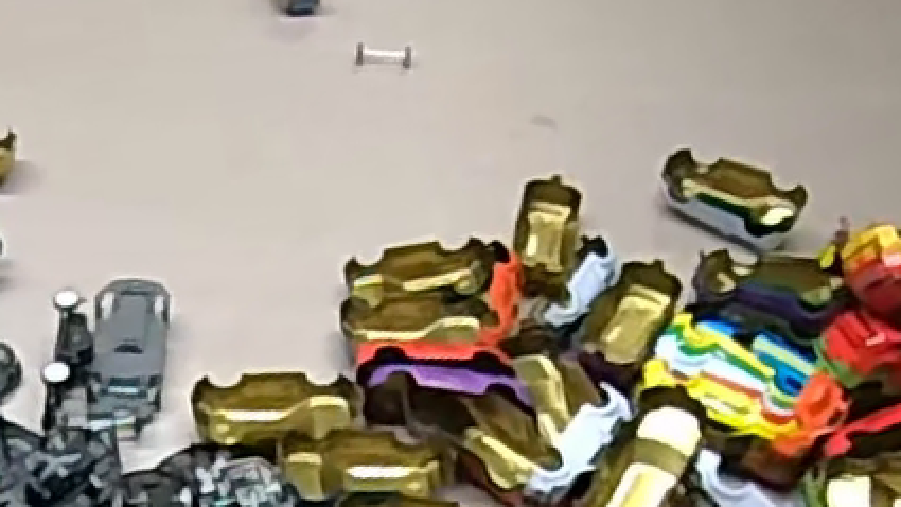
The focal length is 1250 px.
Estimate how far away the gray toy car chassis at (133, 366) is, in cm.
50.8
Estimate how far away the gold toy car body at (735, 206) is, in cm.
60.3
